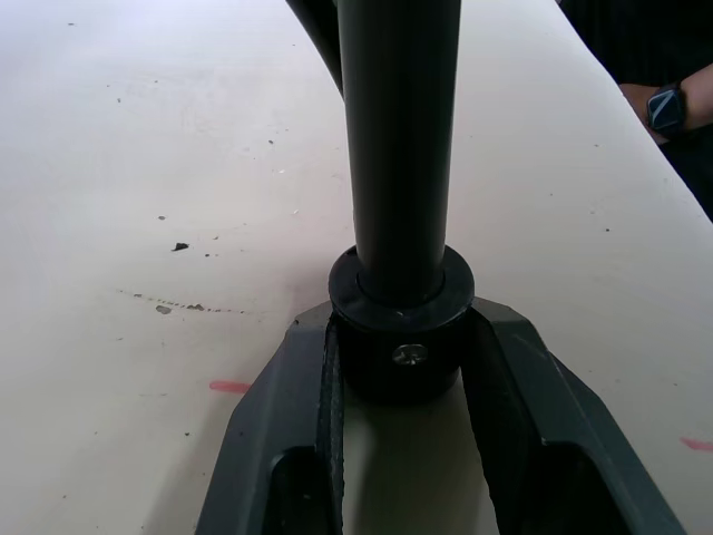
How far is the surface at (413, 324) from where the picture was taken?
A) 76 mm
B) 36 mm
A)
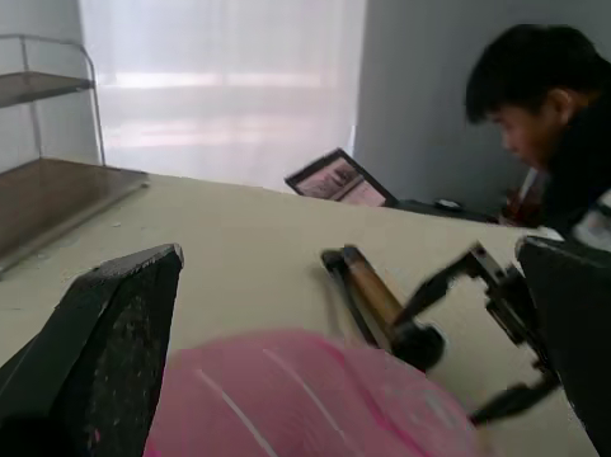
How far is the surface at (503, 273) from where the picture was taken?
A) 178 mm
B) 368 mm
B)
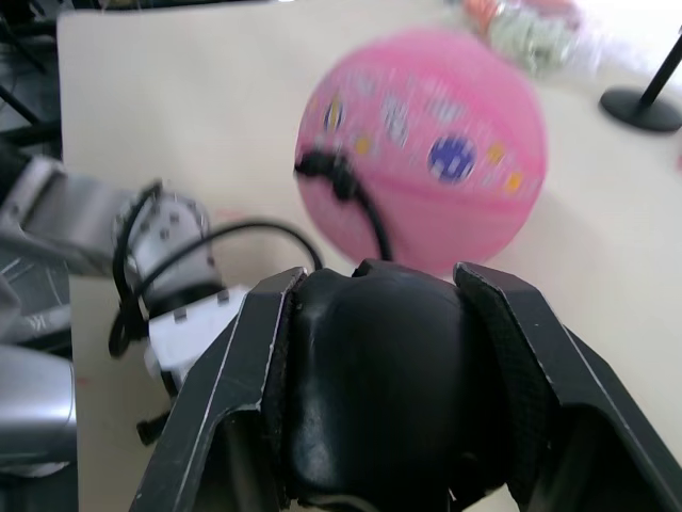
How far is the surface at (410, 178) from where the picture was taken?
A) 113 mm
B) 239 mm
B)
